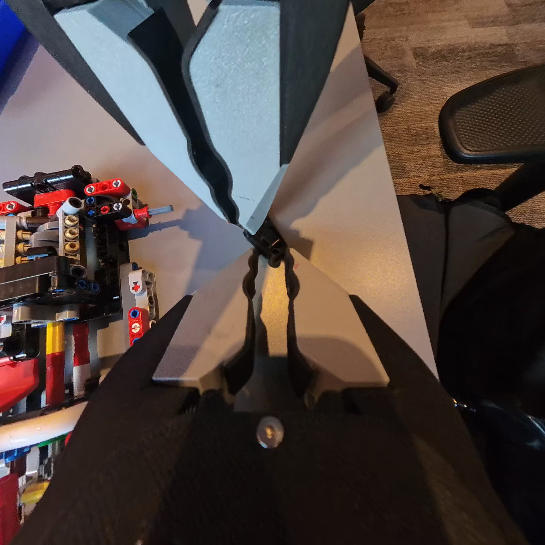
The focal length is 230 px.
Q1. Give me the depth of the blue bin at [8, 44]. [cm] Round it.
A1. The blue bin at [8, 44] sits about 20 cm away.

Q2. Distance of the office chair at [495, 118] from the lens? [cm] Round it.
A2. Roughly 20 cm.

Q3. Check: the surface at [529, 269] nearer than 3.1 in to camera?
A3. No.

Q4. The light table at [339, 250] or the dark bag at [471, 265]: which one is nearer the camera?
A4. the light table

